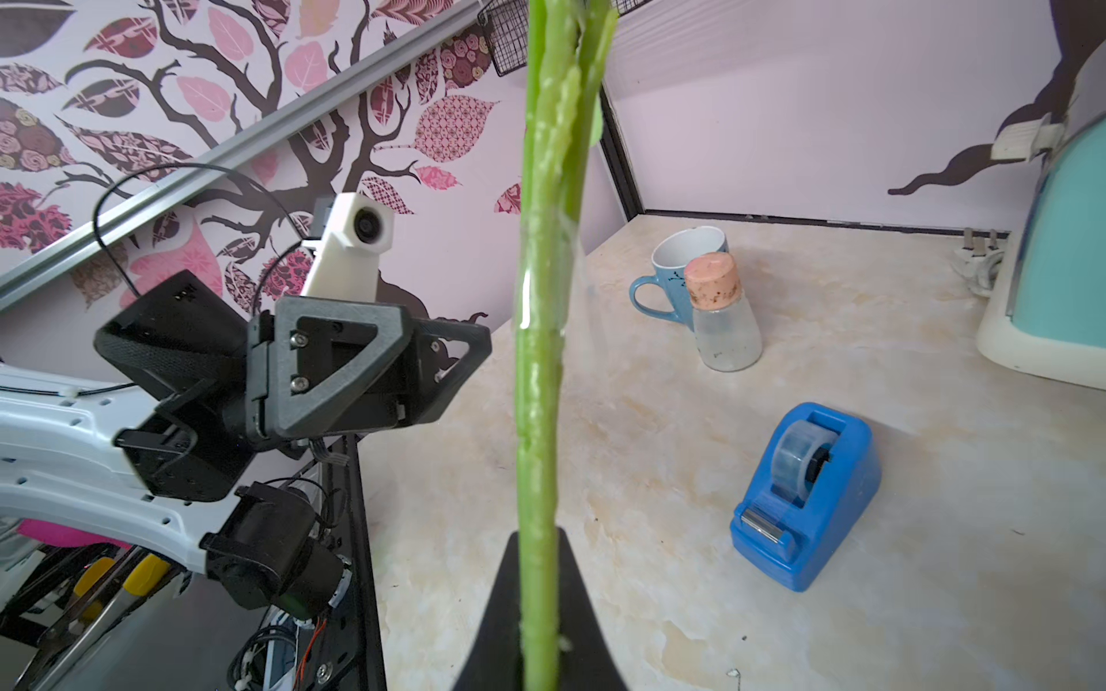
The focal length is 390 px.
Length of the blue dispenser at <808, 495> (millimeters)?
122 millimeters
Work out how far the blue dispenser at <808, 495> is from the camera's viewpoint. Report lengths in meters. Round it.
0.27 meters
